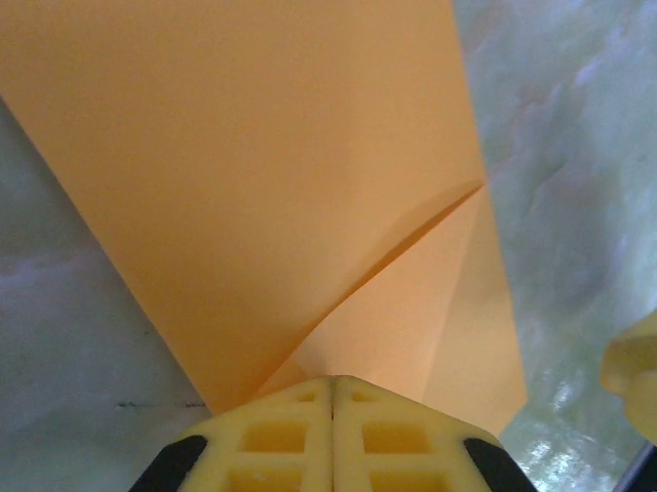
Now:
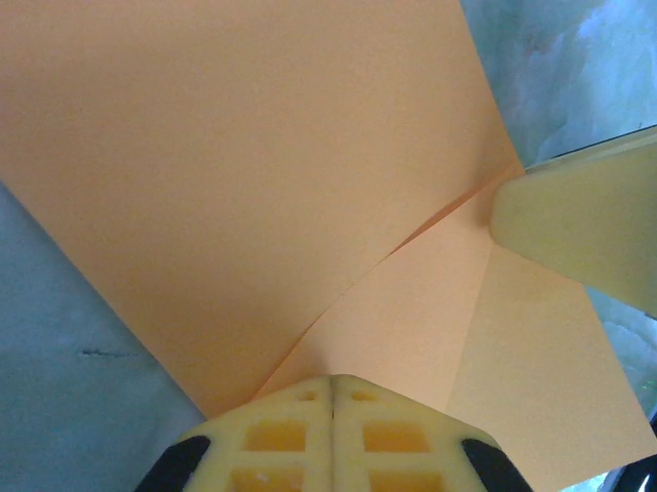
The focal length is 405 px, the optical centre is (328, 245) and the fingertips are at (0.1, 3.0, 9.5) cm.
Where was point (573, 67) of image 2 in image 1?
[571, 111]
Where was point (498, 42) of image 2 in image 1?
[494, 101]
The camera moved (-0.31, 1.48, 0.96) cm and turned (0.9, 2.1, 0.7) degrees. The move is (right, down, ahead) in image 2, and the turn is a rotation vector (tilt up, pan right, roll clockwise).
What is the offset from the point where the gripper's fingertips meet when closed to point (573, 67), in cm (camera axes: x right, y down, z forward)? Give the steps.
Match in image 1: (571, 111)
Lens distortion: small
Without the rotation = (571, 111) rotated by (-0.9, -2.1, -0.7) degrees = (549, 118)
Shift in y = 118 - 67 = 51 px
Pixels from centre = 118 - 245 = -127 px
Depth = (focal length * move down - pixels from centre * move ahead) / shift = (405 * 1.48 - (-127) * 0.96) / 51 = (599.4 - (-121.92)) / 51 = 721.32 / 51 = 14.1 cm
Right of the camera = (x - centre x) * depth / focal length = (573 - 328) * 14.1 / 405 = 8.5 cm
Down from the camera = (y - centre y) * depth / focal length = (67 - 245) * 14.1 / 405 = -6.2 cm
From the fingertips = (right, down, depth) - fingertips = (8.5, -6.2, 14.1) - (0.1, 3.0, 9.5) = (8.4, -9.2, 4.6) cm
Between the fingers? no
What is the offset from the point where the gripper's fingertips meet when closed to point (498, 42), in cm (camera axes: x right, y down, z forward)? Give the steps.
Match in image 1: (494, 101)
Lens distortion: small
Without the rotation = (494, 101) rotated by (-0.9, -2.1, -0.7) degrees = (474, 108)
Shift in y = 108 - 42 = 66 px
Pixels from centre = 108 - 245 = -137 px
Depth = (focal length * move down - pixels from centre * move ahead) / shift = (405 * 1.48 - (-137) * 0.96) / 66 = (599.4 - (-131.52)) / 66 = 730.92 / 66 = 11.1 cm
Right of the camera = (x - centre x) * depth / focal length = (498 - 328) * 11.1 / 405 = 4.7 cm
Down from the camera = (y - centre y) * depth / focal length = (42 - 245) * 11.1 / 405 = -5.6 cm
From the fingertips = (right, down, depth) - fingertips = (4.7, -5.6, 11.1) - (0.1, 3.0, 9.5) = (4.6, -8.6, 1.6) cm
Between the fingers? no
